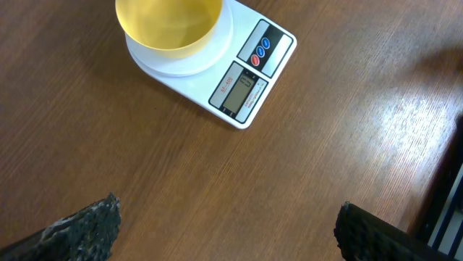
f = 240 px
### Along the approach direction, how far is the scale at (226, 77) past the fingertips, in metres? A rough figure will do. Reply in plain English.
Only counting the approach direction, the scale at (226, 77) is forward of the fingertip plane by 0.24 m.

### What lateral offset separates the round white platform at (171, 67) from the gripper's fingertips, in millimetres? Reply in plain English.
Measured sideways from the fingers, the position of the round white platform at (171, 67) is 77 mm to the left.

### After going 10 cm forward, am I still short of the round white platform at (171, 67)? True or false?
true

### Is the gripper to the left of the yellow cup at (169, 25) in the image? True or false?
false

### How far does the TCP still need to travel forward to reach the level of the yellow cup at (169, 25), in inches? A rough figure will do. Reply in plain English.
The remaining forward travel before the fingers are even with the yellow cup at (169, 25) is 10 in.

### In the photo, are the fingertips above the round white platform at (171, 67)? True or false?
False.

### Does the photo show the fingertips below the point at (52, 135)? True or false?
True.

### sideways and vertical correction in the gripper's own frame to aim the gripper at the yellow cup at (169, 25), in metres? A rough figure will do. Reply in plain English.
The alignment correction needed for the yellow cup at (169, 25) in the end effector's frame is 0.08 m to the left and 0.06 m up.

